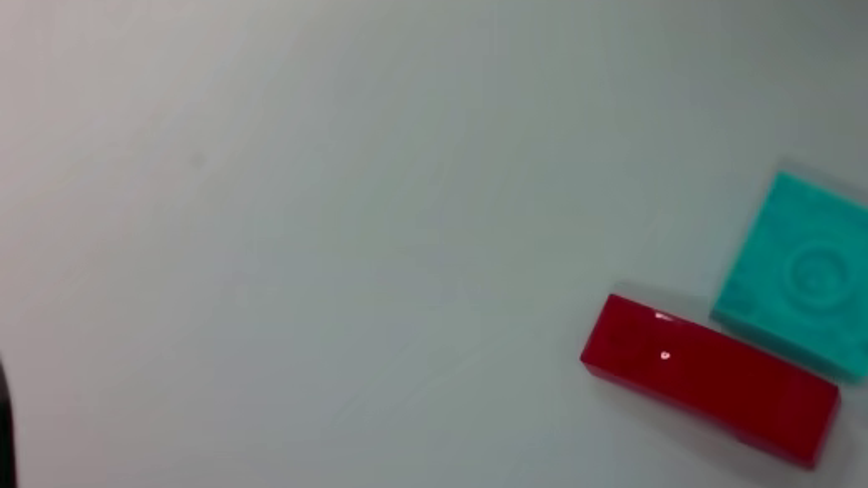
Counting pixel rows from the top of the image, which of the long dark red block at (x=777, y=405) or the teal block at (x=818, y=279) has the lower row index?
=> The teal block.
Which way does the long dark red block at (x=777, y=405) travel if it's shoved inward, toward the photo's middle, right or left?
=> Left.
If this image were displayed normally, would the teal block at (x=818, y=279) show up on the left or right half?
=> Right.
